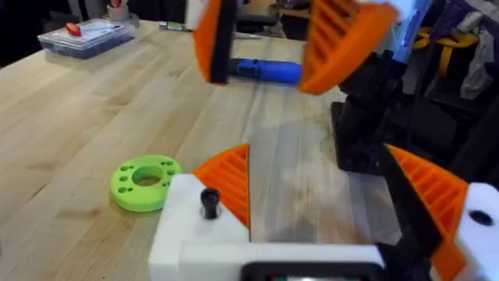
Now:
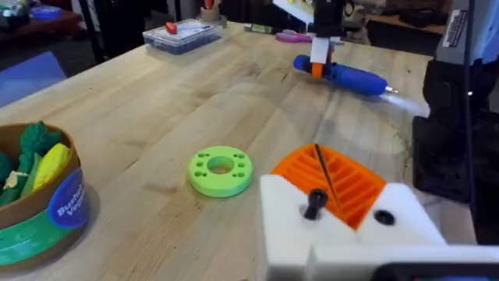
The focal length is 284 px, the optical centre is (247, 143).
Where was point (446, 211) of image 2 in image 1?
[367, 186]
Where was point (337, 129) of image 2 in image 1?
[264, 122]
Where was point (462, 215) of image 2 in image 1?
[382, 187]
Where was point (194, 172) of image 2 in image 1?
[117, 188]
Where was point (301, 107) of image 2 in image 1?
[227, 104]
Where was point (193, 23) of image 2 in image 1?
[100, 23]
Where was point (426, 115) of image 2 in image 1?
[342, 100]
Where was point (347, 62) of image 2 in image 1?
[267, 56]
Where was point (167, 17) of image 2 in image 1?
[70, 17]
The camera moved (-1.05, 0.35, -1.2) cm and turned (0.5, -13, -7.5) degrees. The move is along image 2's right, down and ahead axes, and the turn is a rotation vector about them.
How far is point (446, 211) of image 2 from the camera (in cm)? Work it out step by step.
In image 1: (367, 186)
Lens distortion: small
Without the rotation = (367, 186) rotated by (-0.5, 13, 7.5) degrees = (444, 216)
Disparity in y = 216 − 211 = 5 px, too small to triangulate
Depth by eye ≈ 37.1 cm
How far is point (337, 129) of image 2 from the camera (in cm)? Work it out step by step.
In image 1: (264, 122)
Lens distortion: small
Without the rotation = (264, 122) rotated by (-0.5, 13, 7.5) degrees = (333, 131)
Disparity in x = 333 − 337 = -4 px, too small to triangulate
Depth by eye ≈ 51.0 cm
